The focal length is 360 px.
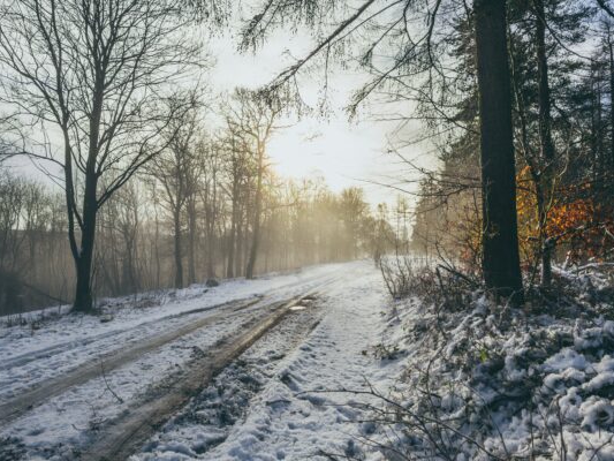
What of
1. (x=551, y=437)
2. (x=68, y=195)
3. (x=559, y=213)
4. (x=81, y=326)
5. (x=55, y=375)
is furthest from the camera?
(x=68, y=195)

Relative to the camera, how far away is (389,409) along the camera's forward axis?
3692mm

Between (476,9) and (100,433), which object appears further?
(476,9)

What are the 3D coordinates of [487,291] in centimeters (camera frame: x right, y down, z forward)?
(238, 81, 490)

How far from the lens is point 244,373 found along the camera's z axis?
460 centimetres

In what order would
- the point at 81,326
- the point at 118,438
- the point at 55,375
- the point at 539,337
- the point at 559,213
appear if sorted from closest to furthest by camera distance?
the point at 118,438 → the point at 539,337 → the point at 55,375 → the point at 559,213 → the point at 81,326

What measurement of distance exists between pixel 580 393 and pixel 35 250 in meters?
52.4

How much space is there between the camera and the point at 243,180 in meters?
24.3

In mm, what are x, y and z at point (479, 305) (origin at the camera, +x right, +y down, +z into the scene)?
(2271, 1004, 4885)

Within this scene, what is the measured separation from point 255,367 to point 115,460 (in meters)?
2.31

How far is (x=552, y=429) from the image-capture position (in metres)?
2.65

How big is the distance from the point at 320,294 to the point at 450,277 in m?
6.24

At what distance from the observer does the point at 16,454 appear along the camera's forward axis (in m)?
2.76

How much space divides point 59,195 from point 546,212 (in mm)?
53346

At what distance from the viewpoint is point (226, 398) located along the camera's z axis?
12.8 ft

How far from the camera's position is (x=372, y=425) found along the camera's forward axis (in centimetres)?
347

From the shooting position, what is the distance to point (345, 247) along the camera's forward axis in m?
61.4

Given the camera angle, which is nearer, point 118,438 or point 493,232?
point 118,438

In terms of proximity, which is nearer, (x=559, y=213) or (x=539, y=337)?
(x=539, y=337)

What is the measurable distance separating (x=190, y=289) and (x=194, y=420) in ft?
42.7

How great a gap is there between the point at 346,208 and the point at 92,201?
47.5 m

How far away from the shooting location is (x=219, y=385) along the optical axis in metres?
4.19

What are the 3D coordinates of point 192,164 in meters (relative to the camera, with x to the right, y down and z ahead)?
(-7.50, -4.30, 22.72)
